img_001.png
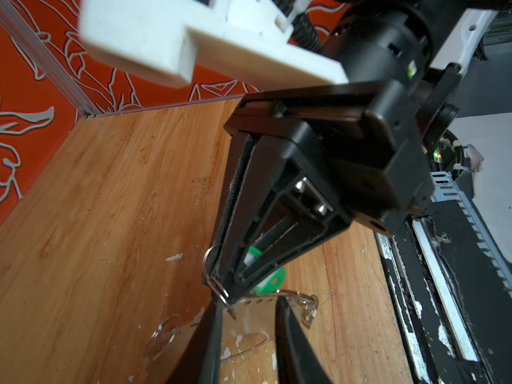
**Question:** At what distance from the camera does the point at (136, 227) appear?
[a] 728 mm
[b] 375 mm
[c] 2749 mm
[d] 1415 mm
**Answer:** [b] 375 mm

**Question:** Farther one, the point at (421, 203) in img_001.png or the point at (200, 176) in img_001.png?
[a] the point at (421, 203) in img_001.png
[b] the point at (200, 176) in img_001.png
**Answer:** [b] the point at (200, 176) in img_001.png

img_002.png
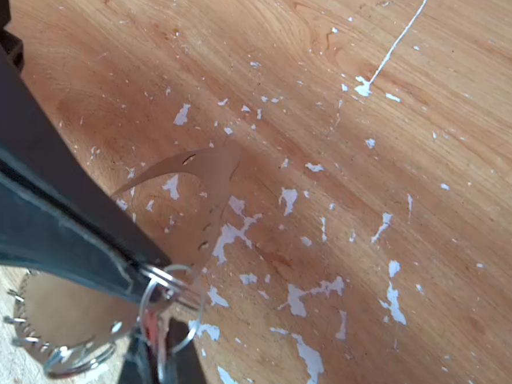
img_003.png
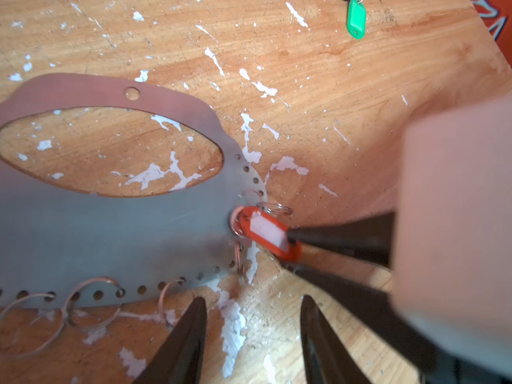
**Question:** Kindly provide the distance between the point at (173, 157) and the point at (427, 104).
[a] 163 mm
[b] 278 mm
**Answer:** [b] 278 mm

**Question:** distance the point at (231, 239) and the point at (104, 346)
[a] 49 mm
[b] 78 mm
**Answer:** [b] 78 mm

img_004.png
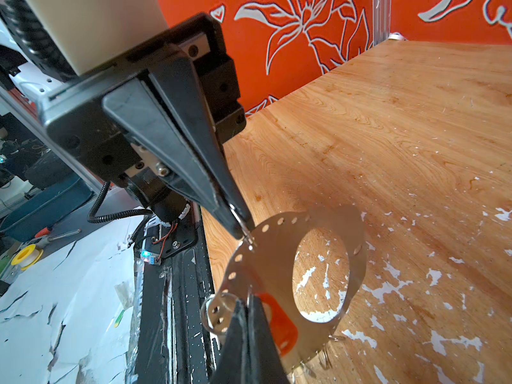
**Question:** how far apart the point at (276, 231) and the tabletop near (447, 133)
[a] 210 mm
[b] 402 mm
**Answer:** [b] 402 mm

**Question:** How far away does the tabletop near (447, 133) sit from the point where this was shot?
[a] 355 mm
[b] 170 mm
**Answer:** [a] 355 mm

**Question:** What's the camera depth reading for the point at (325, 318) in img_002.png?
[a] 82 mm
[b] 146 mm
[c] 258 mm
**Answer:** [c] 258 mm

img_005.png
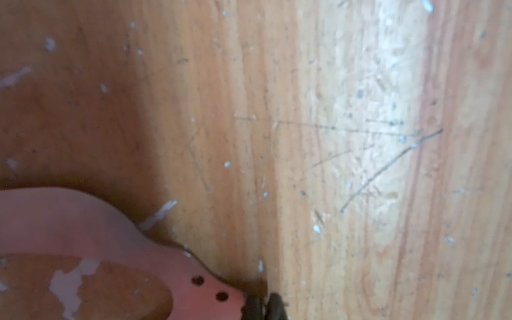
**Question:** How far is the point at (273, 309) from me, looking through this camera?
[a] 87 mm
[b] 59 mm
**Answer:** [a] 87 mm

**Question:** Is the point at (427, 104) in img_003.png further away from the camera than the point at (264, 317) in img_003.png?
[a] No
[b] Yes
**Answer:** [b] Yes

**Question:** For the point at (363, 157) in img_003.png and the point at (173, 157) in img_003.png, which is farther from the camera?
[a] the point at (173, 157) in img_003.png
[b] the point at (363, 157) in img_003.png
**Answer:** [b] the point at (363, 157) in img_003.png

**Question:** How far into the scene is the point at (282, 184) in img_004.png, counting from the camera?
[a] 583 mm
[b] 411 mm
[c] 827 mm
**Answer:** [b] 411 mm

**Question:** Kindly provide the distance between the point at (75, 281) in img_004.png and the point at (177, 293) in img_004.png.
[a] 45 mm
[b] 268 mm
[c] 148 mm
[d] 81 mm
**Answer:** [b] 268 mm

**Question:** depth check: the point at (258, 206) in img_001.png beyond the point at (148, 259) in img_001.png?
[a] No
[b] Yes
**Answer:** [a] No

